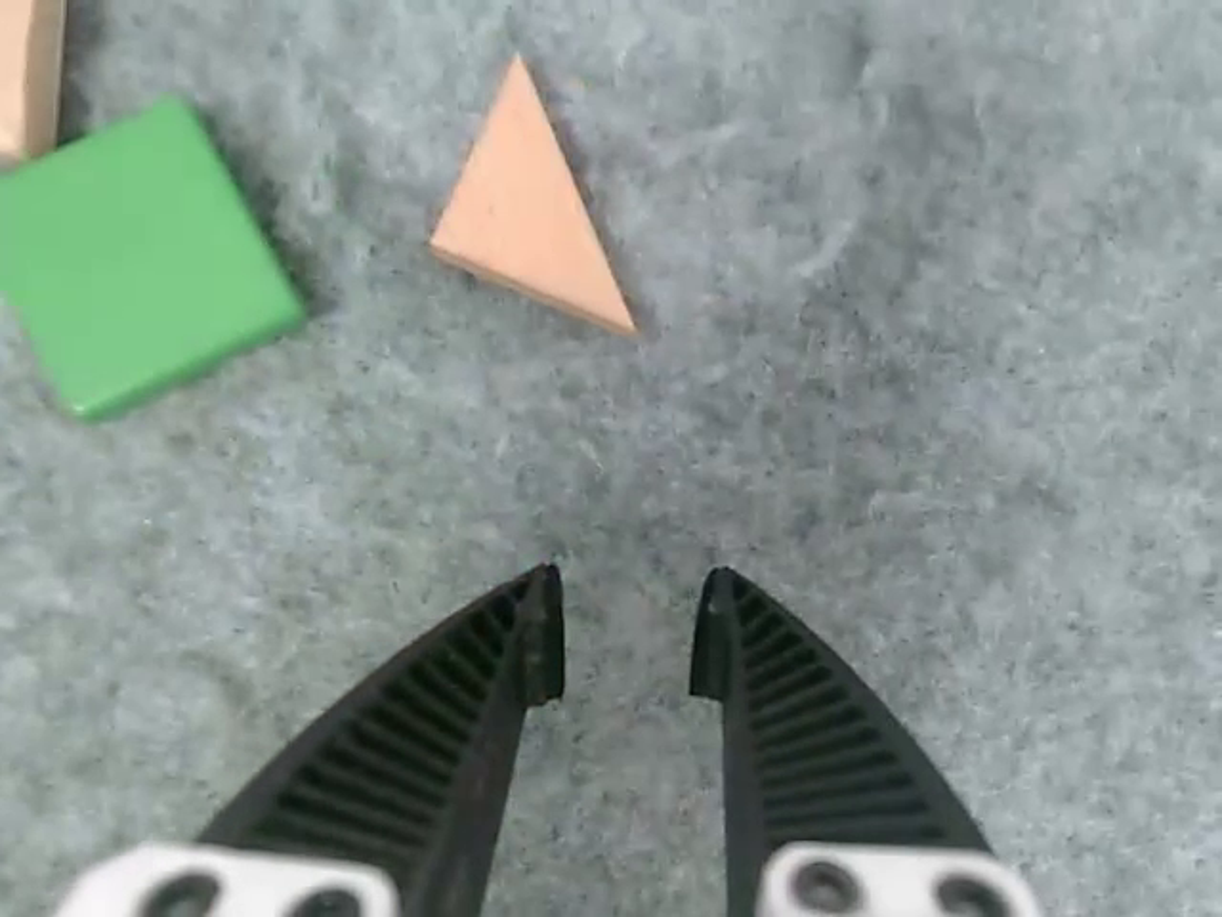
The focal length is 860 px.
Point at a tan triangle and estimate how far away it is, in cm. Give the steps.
Pixel: (529, 207)
Opposite edges: (435, 253), (580, 192)
Apparent size = √((580 − 435)² + (253 − 192)²) = 157 px
True size ≈ 2.5 cm
Distance from the camera = focal length × true size ÷ apparent size = 860 × 2.5 ÷ 157 = 13.7 cm
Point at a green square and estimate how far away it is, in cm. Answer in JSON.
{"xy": [134, 260], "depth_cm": 12.4}
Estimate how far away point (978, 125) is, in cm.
15.9
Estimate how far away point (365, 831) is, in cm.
8.0
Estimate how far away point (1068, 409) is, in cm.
16.4
